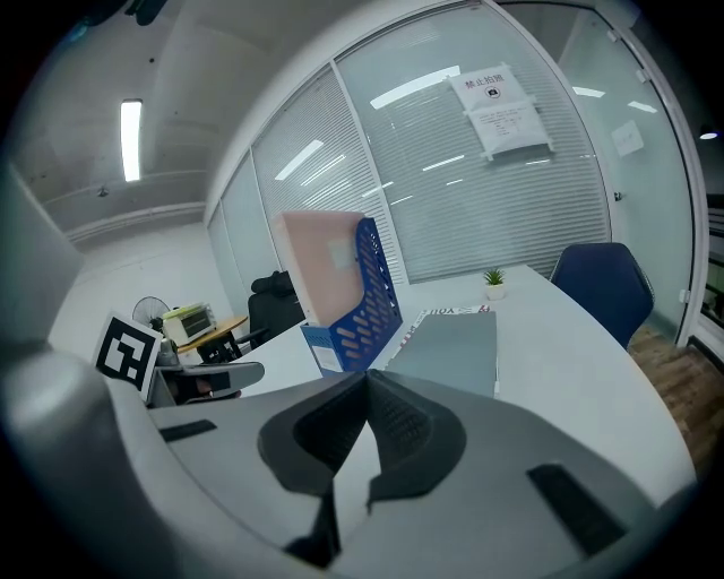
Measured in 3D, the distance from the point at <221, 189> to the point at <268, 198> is 1.3 metres.
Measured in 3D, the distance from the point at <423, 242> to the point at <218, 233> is 2.8 metres.
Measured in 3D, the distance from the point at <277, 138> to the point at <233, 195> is 1.0 metres.
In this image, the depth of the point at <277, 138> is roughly 1.0 metres.
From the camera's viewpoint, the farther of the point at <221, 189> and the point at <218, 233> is the point at <218, 233>.
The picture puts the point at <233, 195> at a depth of 1.5 metres.
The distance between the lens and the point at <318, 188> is 1.0 metres.
